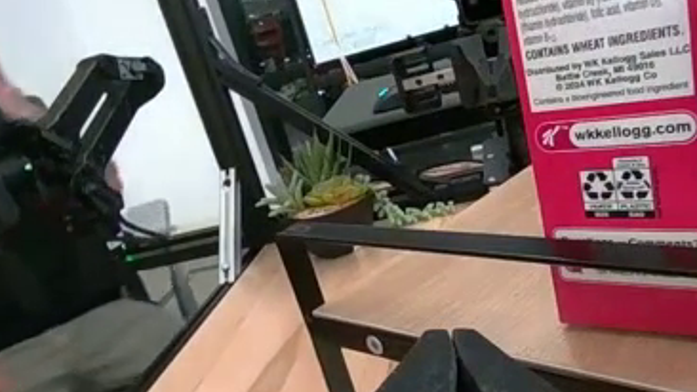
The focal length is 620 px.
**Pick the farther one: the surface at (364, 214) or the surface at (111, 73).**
The surface at (111, 73)

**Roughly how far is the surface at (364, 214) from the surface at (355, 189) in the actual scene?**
0.030 meters

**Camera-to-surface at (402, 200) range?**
0.776 meters

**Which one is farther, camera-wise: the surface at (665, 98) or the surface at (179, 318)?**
The surface at (179, 318)

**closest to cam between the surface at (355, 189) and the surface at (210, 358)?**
The surface at (210, 358)

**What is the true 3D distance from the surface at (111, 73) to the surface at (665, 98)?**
0.968 meters

